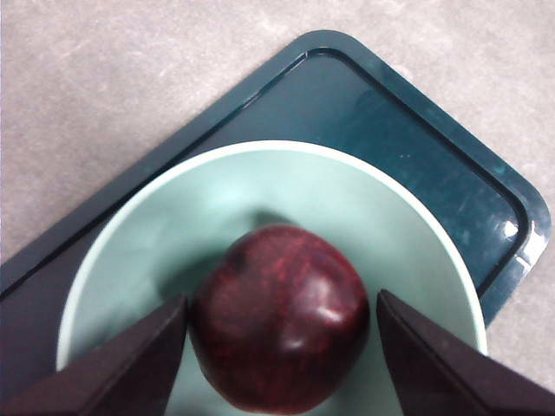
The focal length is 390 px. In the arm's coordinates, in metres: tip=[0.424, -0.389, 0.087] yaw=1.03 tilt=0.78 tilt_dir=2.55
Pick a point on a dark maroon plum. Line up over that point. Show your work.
Dark maroon plum: pixel (282, 315)
Spot straight below the gripper: (287, 303)
Offset right in the picture ~ -0.003 m
Offset up in the picture ~ -0.007 m
Picture right, in the arm's axes = (cos(yaw), sin(yaw)) = (cos(1.03), sin(1.03)) = (0.515, 0.857)
Picture up, in the arm's axes = (-sin(yaw), cos(yaw)) = (-0.857, 0.515)
Move = offset right * picture right + offset up * picture up = -0.003 * (0.515, 0.857) + (-0.007) * (-0.857, 0.515) = (0.004, -0.006) m
Target = tip + move = (0.424, -0.389) + (0.004, -0.006) = (0.428, -0.395) m
Length of the move = sqrt(0.004**2 + (-0.006)**2) = 0.007 m
Lined up before moving (within 0.02 m)? 0.007 < 0.02, so yes
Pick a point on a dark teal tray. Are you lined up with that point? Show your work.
Dark teal tray: pixel (389, 131)
Spot straight below the gripper: (287, 303)
Offset right in the picture ~ 0.056 m
Offset up in the picture ~ 0.097 m
Picture right, in the arm's axes = (cos(yaw), sin(yaw)) = (cos(1.03), sin(1.03)) = (0.515, 0.857)
Picture up, in the arm's axes = (-sin(yaw), cos(yaw)) = (-0.857, 0.515)
Move = offset right * picture right + offset up * picture up = 0.056 * (0.515, 0.857) + 0.097 * (-0.857, 0.515) = (-0.054, 0.098) m
Target = tip + move = (0.424, -0.389) + (-0.054, 0.098) = (0.370, -0.291) m
Length of the move = sqrt((-0.054)**2 + 0.098**2) = 0.112 m
Lined up (within 0.02 m)? 0.112 >= 0.02, so no
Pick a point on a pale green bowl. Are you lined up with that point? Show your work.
Pale green bowl: pixel (259, 185)
Spot straight below the gripper: (287, 303)
Offset right in the picture ~ -0.010 m
Offset up in the picture ~ 0.045 m
Picture right, in the arm's axes = (cos(yaw), sin(yaw)) = (cos(1.03), sin(1.03)) = (0.515, 0.857)
Picture up, in the arm's axes = (-sin(yaw), cos(yaw)) = (-0.857, 0.515)
Move = offset right * picture right + offset up * picture up = -0.010 * (0.515, 0.857) + 0.045 * (-0.857, 0.515) = (-0.044, 0.015) m
Target = tip + move = (0.424, -0.389) + (-0.044, 0.015) = (0.380, -0.374) m
Length of the move = sqrt((-0.044)**2 + 0.015**2) = 0.046 m
Lined up (within 0.02 m)? 0.046 >= 0.02, so no
